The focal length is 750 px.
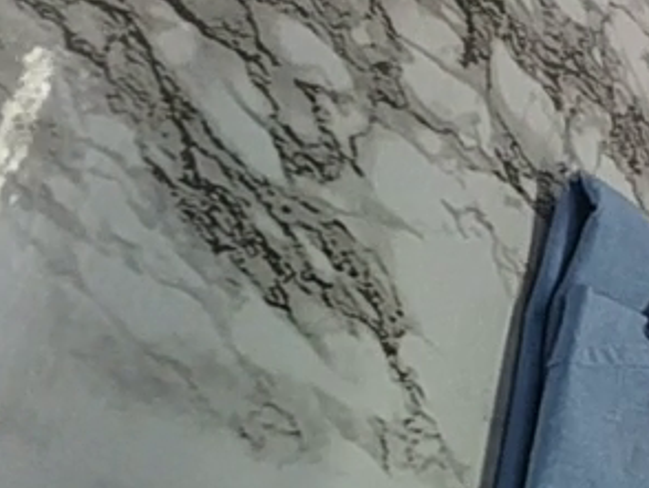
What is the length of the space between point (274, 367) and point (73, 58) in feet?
0.208

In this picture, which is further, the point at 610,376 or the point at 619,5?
the point at 619,5

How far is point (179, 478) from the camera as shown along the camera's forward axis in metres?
0.117

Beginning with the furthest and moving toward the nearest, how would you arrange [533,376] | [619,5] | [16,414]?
[619,5], [533,376], [16,414]

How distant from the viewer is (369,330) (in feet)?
0.486

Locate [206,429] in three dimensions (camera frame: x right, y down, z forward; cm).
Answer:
(-2.0, 3.1, 12.2)

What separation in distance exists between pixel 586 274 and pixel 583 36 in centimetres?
8.1

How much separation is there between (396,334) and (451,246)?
2.7 cm

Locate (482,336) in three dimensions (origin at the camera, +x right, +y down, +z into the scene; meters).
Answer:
(0.037, 0.022, 0.173)

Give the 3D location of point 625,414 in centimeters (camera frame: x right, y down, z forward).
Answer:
(7.9, 4.4, 18.0)

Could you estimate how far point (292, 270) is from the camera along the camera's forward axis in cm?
13.6

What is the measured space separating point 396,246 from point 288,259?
0.093ft

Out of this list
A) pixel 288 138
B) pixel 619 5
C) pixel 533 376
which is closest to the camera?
pixel 288 138

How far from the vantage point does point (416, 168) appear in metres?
0.160

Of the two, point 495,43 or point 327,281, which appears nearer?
point 327,281

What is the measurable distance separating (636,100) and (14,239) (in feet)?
0.688

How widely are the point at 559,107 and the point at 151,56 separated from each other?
12.6 cm

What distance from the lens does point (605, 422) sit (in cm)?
17.5

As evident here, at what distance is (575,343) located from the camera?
0.173m

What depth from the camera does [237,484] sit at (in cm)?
12.5

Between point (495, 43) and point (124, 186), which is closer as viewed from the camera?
point (124, 186)

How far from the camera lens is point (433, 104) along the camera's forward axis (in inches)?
6.50

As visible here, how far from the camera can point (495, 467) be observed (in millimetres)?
175
